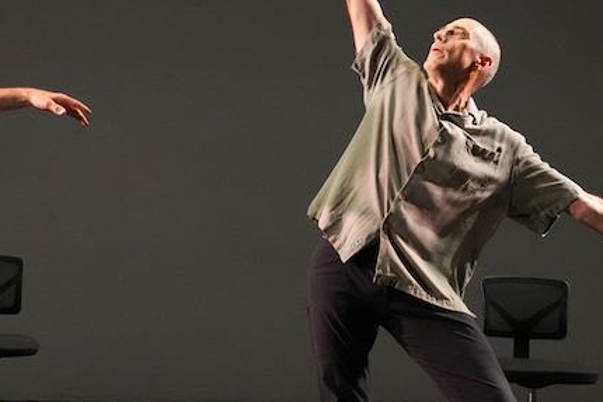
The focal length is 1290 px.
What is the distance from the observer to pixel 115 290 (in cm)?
675

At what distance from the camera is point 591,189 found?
7.06 metres

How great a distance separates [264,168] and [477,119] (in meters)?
3.35

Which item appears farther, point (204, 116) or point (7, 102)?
point (204, 116)

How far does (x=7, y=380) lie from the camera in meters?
6.67

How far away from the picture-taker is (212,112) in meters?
6.82

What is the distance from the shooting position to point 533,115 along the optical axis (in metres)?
7.05

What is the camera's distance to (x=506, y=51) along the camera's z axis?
6.99m

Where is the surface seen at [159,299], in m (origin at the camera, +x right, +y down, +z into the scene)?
(-0.75, 0.52, 6.78)

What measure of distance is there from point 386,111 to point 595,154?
3.78 metres

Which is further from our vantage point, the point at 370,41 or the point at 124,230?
the point at 124,230

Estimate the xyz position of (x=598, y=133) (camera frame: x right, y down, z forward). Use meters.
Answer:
(1.55, -0.36, 7.08)

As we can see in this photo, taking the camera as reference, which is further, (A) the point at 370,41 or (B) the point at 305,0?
(B) the point at 305,0

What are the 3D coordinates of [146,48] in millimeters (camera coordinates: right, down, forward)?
(-813, -805, 6763)

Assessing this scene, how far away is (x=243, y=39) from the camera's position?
6832mm

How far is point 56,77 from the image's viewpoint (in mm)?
6701

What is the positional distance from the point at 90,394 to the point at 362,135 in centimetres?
360

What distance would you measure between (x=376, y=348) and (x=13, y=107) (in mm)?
3977

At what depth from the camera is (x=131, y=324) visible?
22.2ft

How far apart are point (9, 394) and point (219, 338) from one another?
115 cm

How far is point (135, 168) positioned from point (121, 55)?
1.97ft
